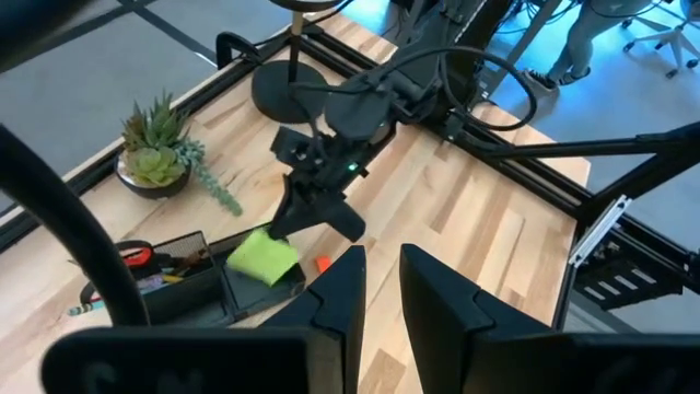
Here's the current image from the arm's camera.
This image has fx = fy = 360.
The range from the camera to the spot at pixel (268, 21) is 2.2 m.
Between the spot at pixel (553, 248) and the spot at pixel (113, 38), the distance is 2.2 m.
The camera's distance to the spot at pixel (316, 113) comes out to 0.7 m.
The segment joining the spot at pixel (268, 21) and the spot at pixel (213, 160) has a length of 1.9 m.
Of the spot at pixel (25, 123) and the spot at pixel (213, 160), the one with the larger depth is the spot at pixel (25, 123).
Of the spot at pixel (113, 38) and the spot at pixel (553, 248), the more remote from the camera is the spot at pixel (113, 38).
